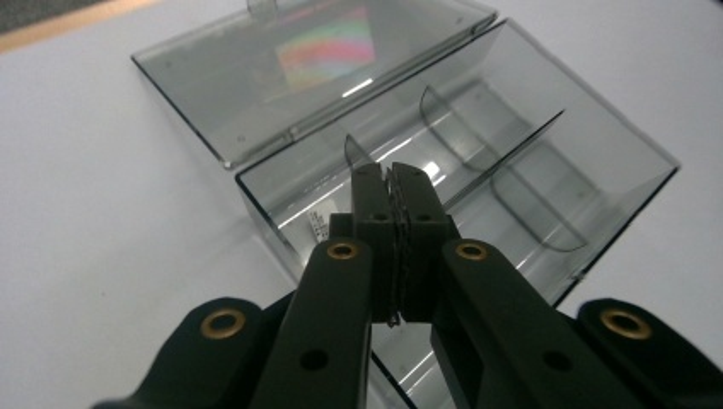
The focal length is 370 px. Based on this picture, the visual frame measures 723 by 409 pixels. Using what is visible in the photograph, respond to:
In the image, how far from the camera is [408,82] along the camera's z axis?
0.196 m

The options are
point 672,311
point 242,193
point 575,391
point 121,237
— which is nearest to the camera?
point 575,391

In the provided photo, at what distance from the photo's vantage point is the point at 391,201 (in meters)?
0.099

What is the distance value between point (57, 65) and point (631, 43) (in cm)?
41.2

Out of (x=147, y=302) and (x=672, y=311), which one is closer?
(x=147, y=302)

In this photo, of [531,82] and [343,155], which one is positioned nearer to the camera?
[343,155]

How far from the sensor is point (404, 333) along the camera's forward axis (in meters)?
0.178

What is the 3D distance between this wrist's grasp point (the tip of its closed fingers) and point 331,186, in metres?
0.097

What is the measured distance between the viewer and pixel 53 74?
212 millimetres

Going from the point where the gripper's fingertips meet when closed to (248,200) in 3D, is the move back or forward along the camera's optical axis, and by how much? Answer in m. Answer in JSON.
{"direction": "forward", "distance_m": 0.045}

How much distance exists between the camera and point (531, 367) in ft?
0.164

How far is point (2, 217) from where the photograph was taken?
175mm

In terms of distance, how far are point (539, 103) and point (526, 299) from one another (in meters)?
0.201

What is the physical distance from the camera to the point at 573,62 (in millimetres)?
281

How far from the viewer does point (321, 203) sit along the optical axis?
198 mm

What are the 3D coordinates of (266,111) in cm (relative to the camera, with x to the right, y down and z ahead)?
(-5.4, -5.4, 21.2)

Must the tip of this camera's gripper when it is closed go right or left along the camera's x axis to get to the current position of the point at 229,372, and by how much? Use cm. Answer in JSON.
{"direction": "left", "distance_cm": 2.3}

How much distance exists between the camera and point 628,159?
0.205 m

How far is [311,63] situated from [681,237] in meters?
0.255

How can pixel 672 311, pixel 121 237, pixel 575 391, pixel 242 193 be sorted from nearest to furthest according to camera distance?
pixel 575 391 < pixel 242 193 < pixel 121 237 < pixel 672 311

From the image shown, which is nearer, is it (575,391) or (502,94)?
(575,391)

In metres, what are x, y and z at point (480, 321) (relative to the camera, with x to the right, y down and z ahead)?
(0.019, 0.019, 0.061)

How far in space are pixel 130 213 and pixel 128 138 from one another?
4.6 centimetres

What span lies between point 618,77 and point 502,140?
0.428ft

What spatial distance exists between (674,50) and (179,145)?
38.5 cm

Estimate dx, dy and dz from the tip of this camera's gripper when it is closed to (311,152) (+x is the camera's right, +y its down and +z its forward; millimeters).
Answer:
(-29, -21, 73)

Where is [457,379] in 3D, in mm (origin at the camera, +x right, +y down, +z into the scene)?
(19, 34, 72)
